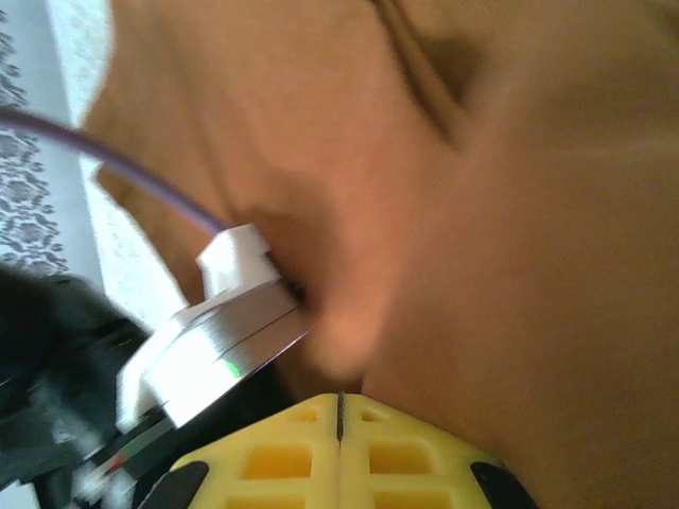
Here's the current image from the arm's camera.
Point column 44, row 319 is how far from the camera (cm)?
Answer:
17.6 cm
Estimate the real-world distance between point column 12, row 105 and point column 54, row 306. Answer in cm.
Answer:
48.5 cm
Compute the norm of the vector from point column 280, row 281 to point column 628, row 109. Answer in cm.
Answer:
11.0 cm
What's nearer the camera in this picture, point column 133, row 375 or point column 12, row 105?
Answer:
point column 133, row 375
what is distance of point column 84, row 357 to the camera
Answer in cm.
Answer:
18.2 cm
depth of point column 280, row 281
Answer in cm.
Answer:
14.9 cm
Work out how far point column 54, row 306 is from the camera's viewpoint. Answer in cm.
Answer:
18.7 cm
